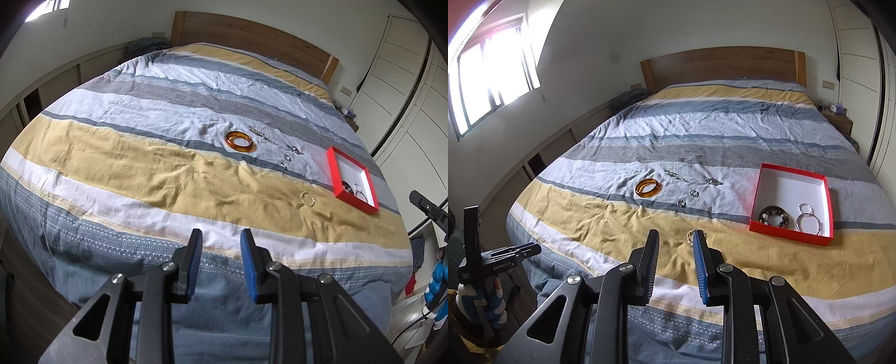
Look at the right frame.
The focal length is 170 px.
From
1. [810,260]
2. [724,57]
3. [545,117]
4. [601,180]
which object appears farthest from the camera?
[724,57]

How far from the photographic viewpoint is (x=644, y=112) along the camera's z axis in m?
1.30

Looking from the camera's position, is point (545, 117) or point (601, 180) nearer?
point (601, 180)

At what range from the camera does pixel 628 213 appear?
46.0 cm

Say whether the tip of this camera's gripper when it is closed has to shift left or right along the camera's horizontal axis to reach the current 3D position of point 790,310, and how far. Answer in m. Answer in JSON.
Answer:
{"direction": "right", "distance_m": 0.050}

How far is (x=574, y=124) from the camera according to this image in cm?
152.0

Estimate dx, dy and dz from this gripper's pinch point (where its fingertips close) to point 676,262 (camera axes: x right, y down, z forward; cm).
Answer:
(-0.1, 10.9, 20.1)

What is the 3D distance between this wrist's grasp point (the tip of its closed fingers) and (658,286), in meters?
0.23

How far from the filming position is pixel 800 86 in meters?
1.07

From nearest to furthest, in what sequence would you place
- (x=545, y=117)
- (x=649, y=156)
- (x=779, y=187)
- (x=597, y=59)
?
1. (x=779, y=187)
2. (x=649, y=156)
3. (x=545, y=117)
4. (x=597, y=59)

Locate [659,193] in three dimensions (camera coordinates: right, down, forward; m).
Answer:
(-0.047, 0.007, 0.495)

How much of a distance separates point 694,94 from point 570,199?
1.30 m

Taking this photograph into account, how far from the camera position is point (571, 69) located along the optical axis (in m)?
1.24

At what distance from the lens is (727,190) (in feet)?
1.49

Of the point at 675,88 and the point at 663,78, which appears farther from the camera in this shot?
the point at 663,78

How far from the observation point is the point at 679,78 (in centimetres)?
167.0

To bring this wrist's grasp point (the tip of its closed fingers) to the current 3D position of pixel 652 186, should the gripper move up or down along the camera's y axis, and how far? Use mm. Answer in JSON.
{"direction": "up", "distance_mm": 49}

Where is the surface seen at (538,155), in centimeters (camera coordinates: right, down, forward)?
(-128.3, -33.3, 121.1)

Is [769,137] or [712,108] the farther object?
[712,108]

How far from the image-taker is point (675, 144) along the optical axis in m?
0.72

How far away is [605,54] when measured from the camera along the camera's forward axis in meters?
1.55

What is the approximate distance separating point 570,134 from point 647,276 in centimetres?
191.5

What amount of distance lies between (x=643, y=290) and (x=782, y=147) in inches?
27.13

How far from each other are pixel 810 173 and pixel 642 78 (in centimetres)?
215.2

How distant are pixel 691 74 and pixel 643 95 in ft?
2.12

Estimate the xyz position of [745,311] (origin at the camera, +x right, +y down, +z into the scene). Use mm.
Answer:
(27, 46, 51)

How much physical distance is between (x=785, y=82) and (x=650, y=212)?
170.8 cm
